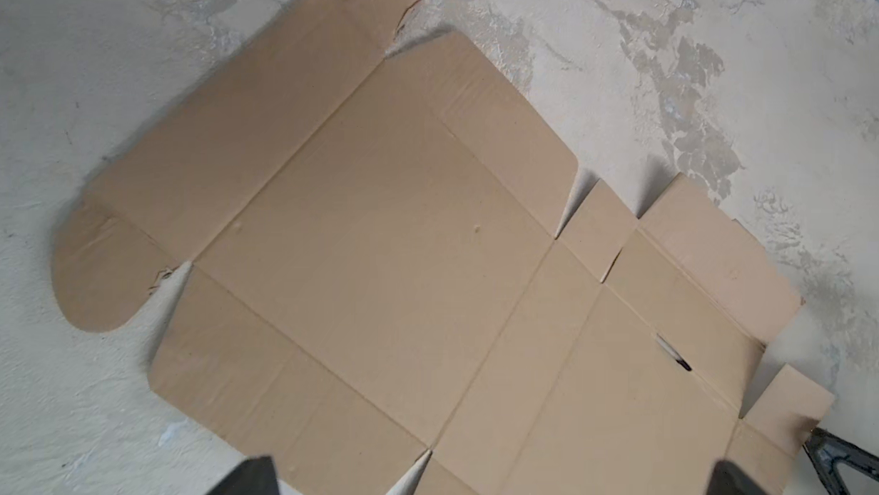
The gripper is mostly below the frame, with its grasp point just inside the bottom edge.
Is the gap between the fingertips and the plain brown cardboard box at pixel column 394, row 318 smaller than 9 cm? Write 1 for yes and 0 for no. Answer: 0
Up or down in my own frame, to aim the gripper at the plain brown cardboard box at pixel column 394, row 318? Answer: down
